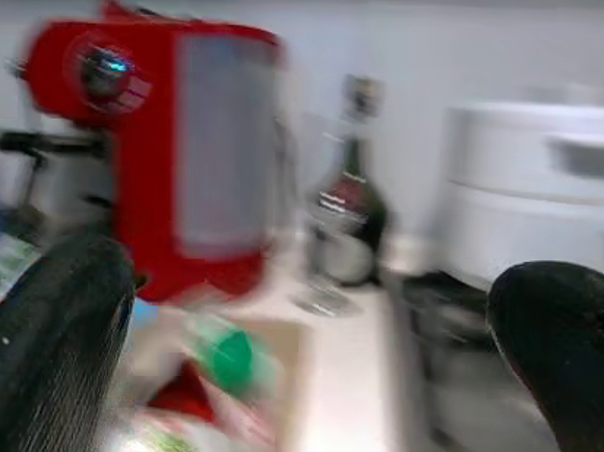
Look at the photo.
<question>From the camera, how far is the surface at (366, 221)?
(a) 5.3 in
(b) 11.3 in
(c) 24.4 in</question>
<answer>(c)</answer>
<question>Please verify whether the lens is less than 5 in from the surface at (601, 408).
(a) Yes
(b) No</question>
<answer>(a)</answer>
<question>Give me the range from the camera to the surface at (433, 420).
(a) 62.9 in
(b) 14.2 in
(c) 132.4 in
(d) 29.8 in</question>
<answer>(b)</answer>
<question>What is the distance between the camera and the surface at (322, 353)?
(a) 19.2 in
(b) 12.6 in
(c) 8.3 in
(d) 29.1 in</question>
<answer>(a)</answer>
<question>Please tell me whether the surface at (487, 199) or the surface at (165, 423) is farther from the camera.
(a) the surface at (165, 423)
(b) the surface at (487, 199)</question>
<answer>(b)</answer>
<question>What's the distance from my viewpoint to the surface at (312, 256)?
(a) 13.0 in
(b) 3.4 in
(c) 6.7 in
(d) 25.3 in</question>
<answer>(d)</answer>
